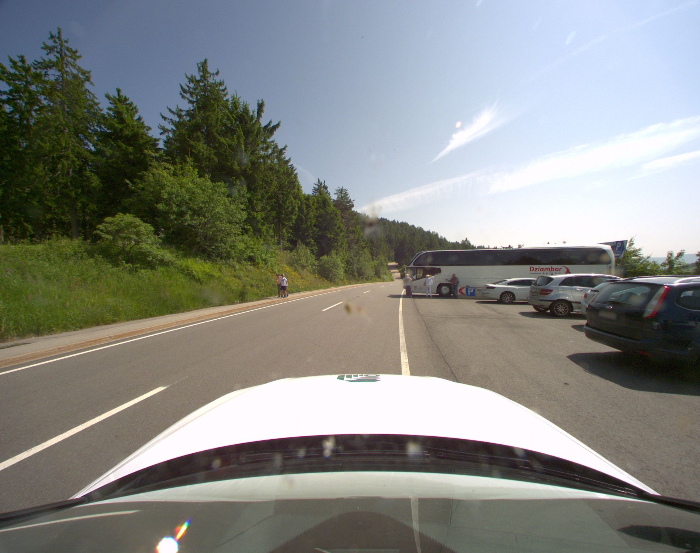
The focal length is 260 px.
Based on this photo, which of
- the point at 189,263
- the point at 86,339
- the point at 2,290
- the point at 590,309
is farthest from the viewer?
the point at 189,263

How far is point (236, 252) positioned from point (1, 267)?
11.8 m

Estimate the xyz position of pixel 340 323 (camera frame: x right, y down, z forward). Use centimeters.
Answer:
(-48, 156, 849)

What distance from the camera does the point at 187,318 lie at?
29.9ft

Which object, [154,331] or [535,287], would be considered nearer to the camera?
[154,331]

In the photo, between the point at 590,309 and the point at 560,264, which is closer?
the point at 590,309

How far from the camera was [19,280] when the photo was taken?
7.88 meters

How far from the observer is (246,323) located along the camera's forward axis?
8624 millimetres

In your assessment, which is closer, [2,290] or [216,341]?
[216,341]

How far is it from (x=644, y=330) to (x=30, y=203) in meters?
44.7

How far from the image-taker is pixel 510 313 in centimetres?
1046

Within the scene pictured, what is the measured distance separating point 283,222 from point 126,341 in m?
31.2

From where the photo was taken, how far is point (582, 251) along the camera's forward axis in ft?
54.3

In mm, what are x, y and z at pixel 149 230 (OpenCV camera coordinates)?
(-9709, -2069, 12367)

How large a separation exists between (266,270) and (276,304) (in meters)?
9.43

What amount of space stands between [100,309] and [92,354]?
4.34 m

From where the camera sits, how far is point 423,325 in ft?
25.9

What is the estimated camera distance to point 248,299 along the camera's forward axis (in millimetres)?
16700

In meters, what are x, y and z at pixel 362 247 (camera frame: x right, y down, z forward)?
(2.02, -7.16, 69.13)

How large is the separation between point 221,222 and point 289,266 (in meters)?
12.2

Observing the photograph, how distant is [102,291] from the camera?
972 cm

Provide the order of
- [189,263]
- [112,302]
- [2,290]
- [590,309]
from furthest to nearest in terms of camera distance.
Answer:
[189,263]
[112,302]
[2,290]
[590,309]

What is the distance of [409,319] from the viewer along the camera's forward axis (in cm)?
917
